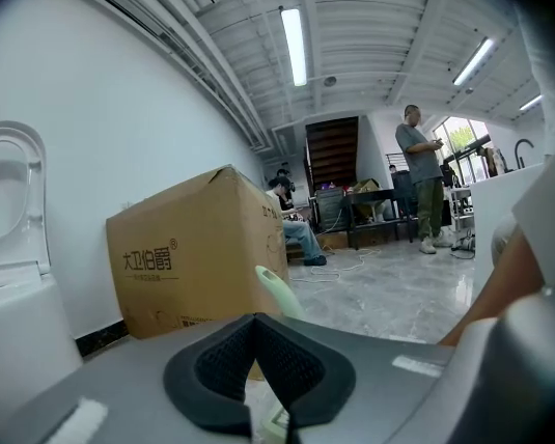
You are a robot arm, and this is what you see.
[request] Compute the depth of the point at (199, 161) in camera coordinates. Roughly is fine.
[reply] ~1.5 m
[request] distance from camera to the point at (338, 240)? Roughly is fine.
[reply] ~2.7 m
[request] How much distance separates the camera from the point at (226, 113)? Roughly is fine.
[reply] ~2.4 m
